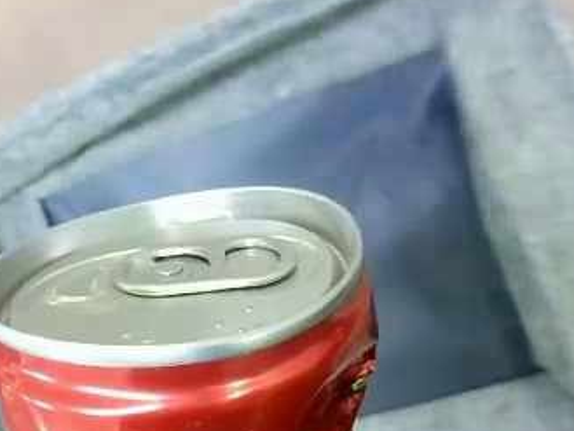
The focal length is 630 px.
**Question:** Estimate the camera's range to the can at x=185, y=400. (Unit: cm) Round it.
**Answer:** 9 cm

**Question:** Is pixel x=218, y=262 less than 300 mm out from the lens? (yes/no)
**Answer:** yes

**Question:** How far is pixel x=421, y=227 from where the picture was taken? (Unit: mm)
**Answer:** 280 mm

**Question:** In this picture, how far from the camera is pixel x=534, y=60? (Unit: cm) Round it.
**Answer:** 20 cm

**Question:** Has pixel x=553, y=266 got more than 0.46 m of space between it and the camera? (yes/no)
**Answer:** no

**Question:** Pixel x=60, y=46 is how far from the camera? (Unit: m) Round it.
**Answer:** 0.30 m

